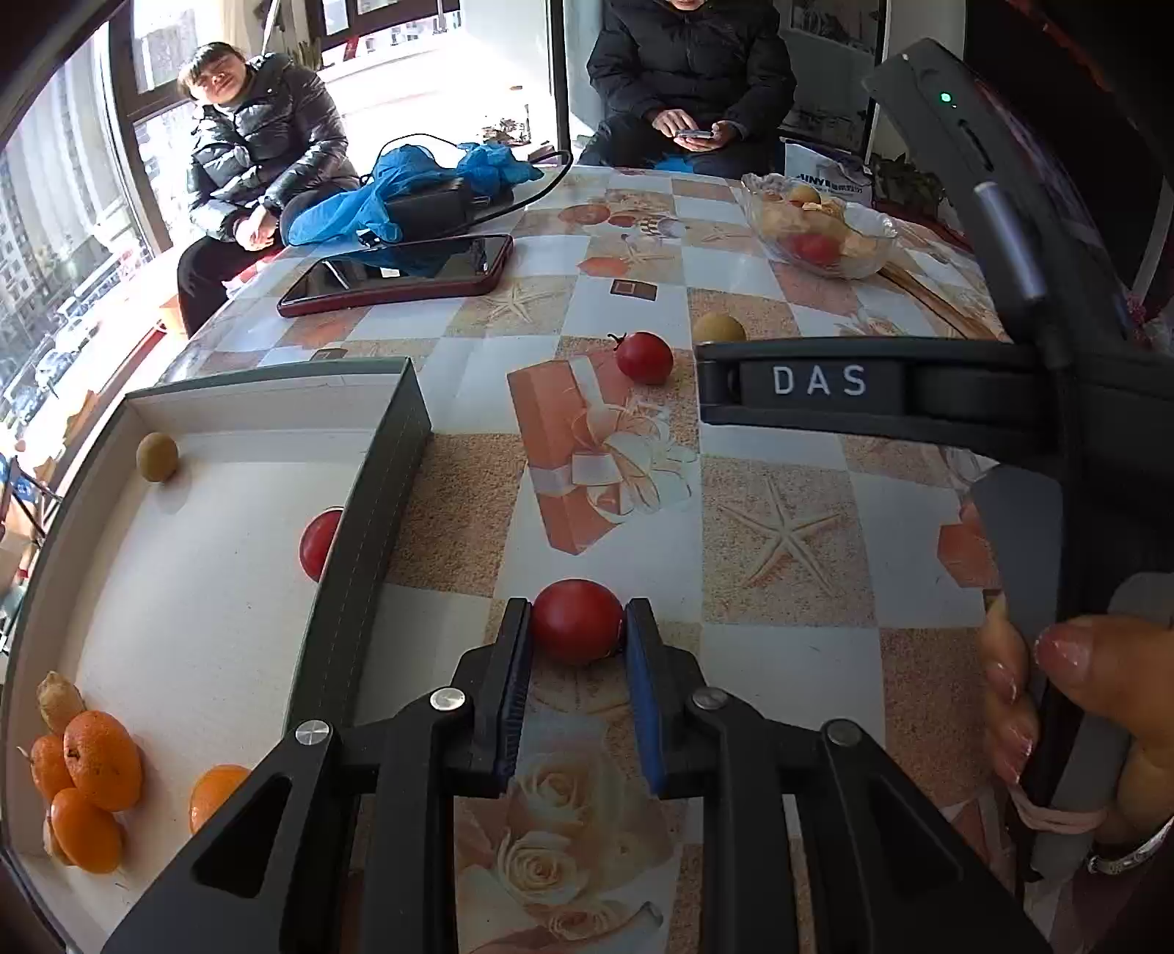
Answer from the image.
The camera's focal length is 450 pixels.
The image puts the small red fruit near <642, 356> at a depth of 174 millimeters.
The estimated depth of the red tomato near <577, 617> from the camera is 107 millimeters.
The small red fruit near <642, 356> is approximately 23 millimeters in width.
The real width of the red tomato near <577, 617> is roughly 23 millimeters.
